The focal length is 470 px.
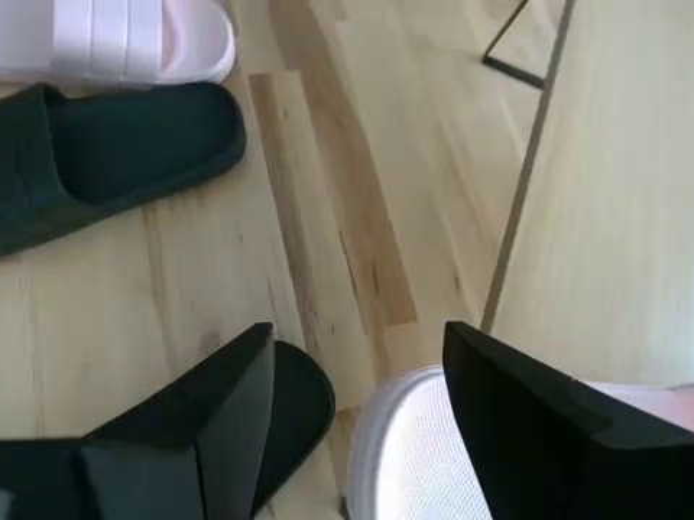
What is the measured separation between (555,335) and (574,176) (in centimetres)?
8.4

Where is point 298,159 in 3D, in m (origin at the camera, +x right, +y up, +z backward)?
(-0.039, 0.081, -0.376)

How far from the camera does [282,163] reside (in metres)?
0.372

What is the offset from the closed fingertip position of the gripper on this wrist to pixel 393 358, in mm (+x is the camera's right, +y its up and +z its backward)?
(30, -54, -238)

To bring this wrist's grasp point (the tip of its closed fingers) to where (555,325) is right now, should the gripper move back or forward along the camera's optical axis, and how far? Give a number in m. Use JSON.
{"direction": "forward", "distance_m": 0.108}

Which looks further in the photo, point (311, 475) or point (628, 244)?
point (311, 475)

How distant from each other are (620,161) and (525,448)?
229 mm

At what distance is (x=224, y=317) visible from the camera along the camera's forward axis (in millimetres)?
329

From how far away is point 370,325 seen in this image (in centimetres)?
35.1

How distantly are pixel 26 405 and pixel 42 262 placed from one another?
0.313 feet

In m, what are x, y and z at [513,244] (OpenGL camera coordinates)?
(0.078, 0.007, -0.224)

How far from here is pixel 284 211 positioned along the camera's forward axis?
14.21 inches

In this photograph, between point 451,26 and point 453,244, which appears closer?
point 453,244

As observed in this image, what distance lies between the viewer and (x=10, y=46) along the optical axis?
325 mm

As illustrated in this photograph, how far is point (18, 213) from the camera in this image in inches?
10.82

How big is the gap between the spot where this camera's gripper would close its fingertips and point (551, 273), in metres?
0.148

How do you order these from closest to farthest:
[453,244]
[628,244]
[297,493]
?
1. [628,244]
2. [297,493]
3. [453,244]

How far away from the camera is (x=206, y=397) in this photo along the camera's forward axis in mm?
67

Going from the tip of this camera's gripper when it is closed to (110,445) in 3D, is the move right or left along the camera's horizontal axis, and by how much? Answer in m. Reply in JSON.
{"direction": "left", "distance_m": 0.024}

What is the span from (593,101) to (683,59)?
76mm

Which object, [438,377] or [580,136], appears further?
[580,136]

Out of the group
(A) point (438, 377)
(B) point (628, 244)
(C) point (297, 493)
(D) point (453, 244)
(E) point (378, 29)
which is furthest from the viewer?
(E) point (378, 29)

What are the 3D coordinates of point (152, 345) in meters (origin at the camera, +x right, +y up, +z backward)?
(-0.133, -0.059, -0.312)

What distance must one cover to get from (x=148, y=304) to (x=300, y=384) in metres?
0.121

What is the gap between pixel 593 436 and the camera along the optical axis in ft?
0.195

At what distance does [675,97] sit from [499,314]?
17.8 cm

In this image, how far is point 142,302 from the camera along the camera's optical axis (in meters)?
0.318
